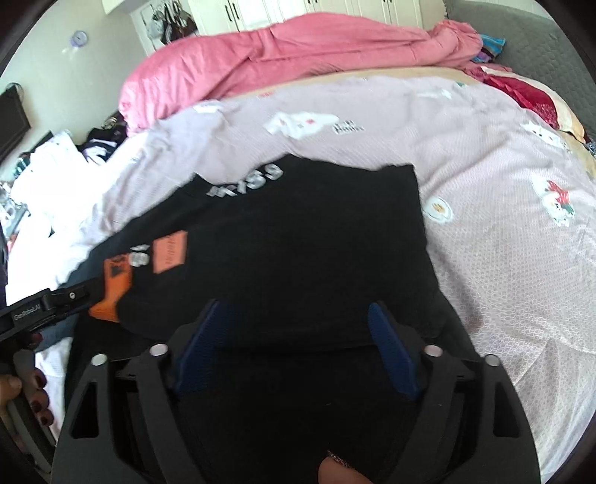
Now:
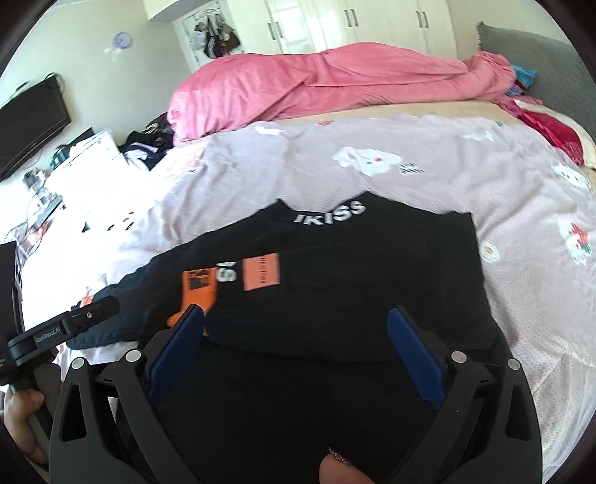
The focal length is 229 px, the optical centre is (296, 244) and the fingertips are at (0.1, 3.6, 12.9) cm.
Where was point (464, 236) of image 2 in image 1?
[401, 192]
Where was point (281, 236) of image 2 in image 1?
[193, 213]
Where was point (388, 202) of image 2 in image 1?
[311, 163]
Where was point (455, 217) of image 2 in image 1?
[392, 172]
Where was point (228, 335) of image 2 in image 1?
[138, 321]
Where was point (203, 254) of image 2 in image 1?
[127, 240]
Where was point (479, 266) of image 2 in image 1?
[423, 228]
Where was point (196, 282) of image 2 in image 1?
[115, 270]
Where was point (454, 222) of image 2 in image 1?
[389, 176]
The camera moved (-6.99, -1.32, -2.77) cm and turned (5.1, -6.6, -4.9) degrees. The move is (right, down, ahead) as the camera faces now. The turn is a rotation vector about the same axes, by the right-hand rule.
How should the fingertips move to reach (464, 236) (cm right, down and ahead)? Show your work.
Same point in image 1: (401, 192)
Lens distortion: too large to triangulate
Depth: about 20.9 cm
Right of the camera: about 19.2 cm
Down from the camera: about -0.9 cm
From the fingertips = (right, down, depth) - fingertips = (19.2, -0.9, 20.9) - (0.1, 3.6, 12.9) = (19.1, -4.5, 8.0) cm
Would closing now pinch that exact spot? no
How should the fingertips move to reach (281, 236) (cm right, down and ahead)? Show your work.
Same point in image 1: (193, 213)
Lens distortion: too large to triangulate
Depth: about 29.2 cm
Right of the camera = (x - centre x) * depth / focal length = (281 - 296) * 29.2 / 229 = -1.9 cm
Down from the camera = (y - centre y) * depth / focal length = (236 - 244) * 29.2 / 229 = -1.0 cm
From the fingertips = (right, down, depth) - fingertips = (-1.9, -1.0, 29.2) - (0.1, 3.6, 12.9) = (-2.0, -4.6, 16.3) cm
Would closing now pinch that exact spot? no
